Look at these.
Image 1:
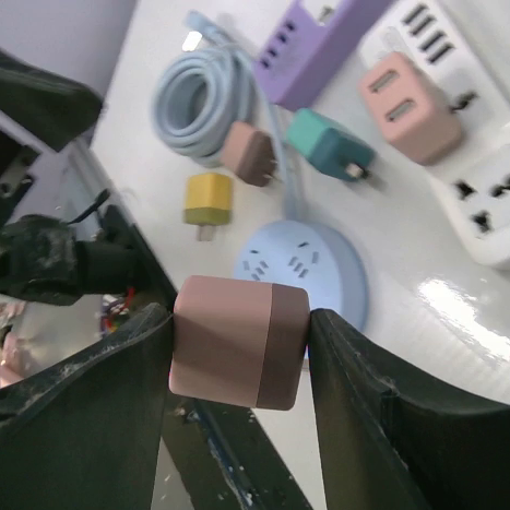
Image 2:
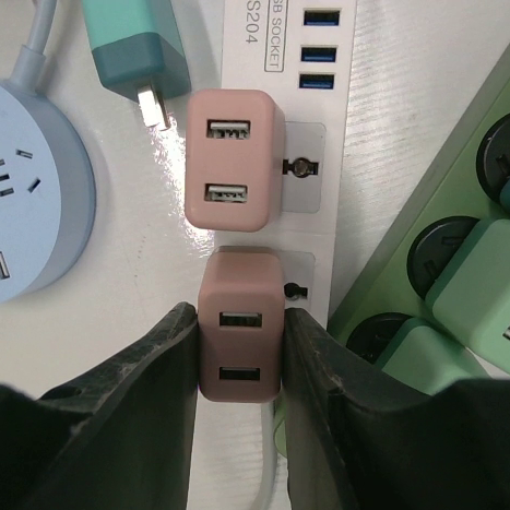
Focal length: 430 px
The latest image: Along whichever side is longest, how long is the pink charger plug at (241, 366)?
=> Approximately 0.050 m
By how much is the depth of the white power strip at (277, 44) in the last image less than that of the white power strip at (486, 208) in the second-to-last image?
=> 0.054 m
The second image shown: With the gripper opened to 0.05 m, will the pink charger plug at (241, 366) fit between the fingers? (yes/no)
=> Yes
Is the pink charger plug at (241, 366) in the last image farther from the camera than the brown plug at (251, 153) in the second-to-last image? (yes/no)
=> No
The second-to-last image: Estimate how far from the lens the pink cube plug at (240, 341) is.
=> Approximately 0.138 m
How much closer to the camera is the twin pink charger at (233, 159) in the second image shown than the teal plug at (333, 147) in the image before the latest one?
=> 0.141 m
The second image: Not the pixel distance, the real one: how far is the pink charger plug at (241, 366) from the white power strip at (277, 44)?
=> Approximately 0.109 m
